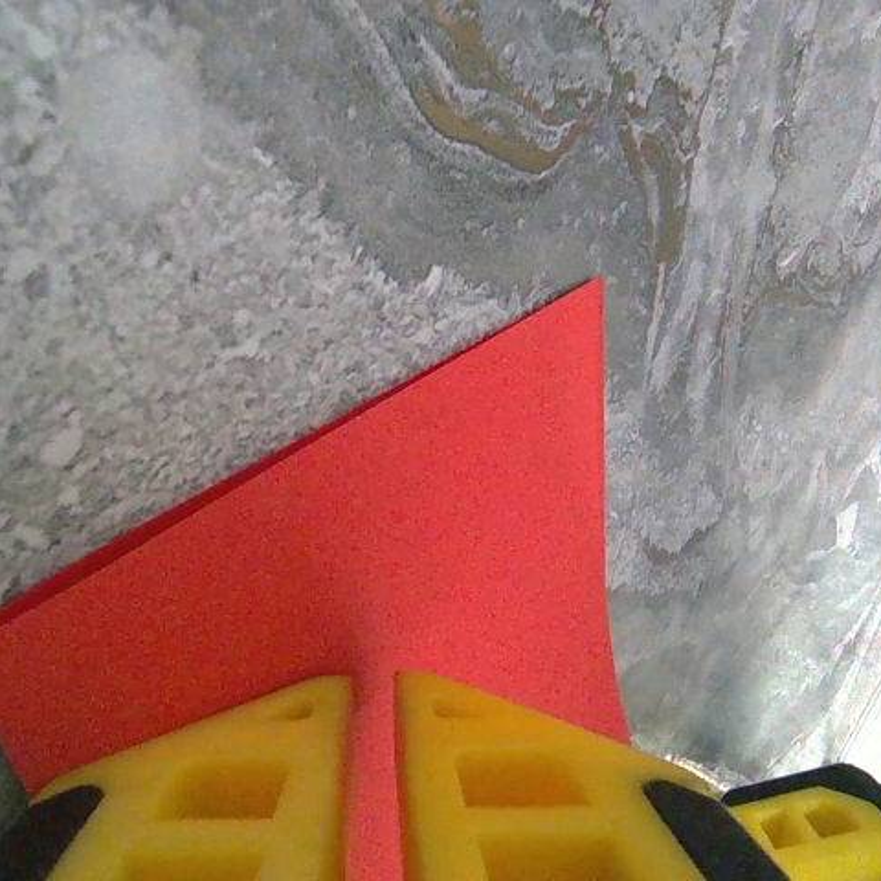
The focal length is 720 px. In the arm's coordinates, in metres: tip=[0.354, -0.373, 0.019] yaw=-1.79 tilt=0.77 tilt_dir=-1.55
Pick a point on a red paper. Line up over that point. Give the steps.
Red paper: pixel (424, 533)
Spot straight below the gripper: (350, 701)
Offset right in the image ≈ 0.011 m
Offset up in the image ≈ 0.022 m
Image right, in the arm's axes = (cos(yaw), sin(yaw)) = (cos(-1.79), sin(-1.79)) = (-0.217, -0.976)
Image up, in the arm's axes = (-sin(yaw), cos(yaw)) = (0.976, -0.217)
Move = offset right × image right + offset up × image up = 0.011 × (-0.217, -0.976) + 0.022 × (0.976, -0.217) = (0.019, -0.016) m
New position = tip + move = (0.354, -0.373) + (0.019, -0.016) = (0.373, -0.389) m
Distance to move = √(0.019² + (-0.016)²) = 0.025 m
Lined up before the move (within 0.02 m)? 0.025 ≥ 0.02, so no
